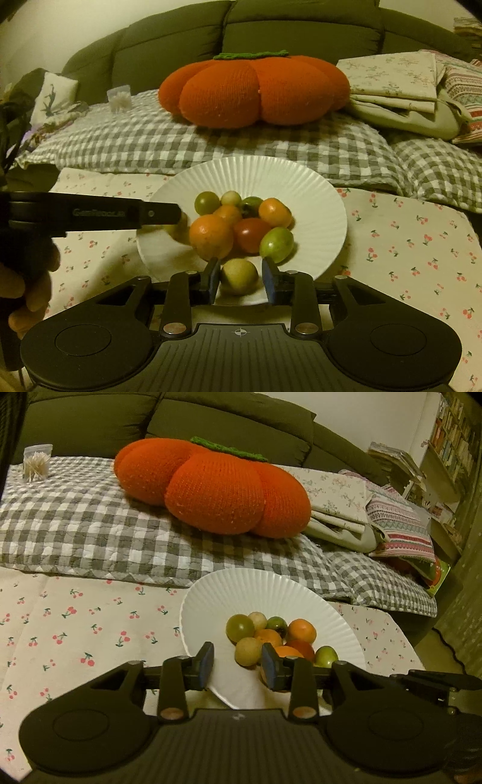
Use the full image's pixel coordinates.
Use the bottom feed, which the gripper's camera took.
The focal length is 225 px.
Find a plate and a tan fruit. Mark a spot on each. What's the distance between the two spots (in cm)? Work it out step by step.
Plate: at (271, 588), depth ≈ 29.6 cm
Tan fruit: at (248, 651), depth ≈ 19.8 cm
Gap across the image ≈ 6.9 cm
Depth gap = 29.6 − 19.8 = 9.8 cm
Distance = √(gap across the image² + depth gap²) = √(6.9² + 9.8²) = 12.0 cm
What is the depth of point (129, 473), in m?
0.241
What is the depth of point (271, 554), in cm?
34.3
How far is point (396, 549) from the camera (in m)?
0.507
